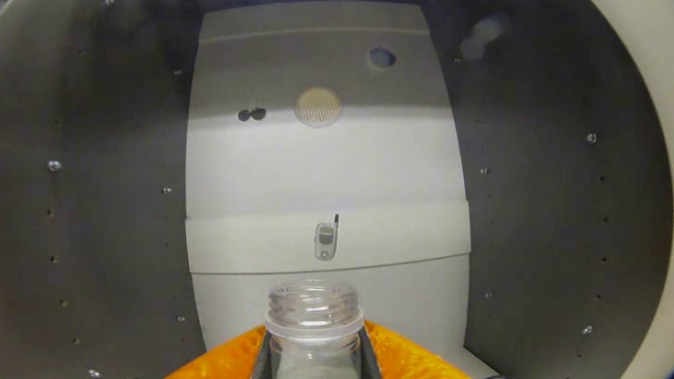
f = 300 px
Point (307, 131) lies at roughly 32.7cm from the camera.
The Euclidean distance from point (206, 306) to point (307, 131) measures 26.3cm.
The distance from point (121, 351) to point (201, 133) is 28.1cm.
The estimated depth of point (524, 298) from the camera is 20.9cm.
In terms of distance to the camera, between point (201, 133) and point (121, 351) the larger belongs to point (201, 133).
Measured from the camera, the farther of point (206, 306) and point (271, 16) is point (271, 16).
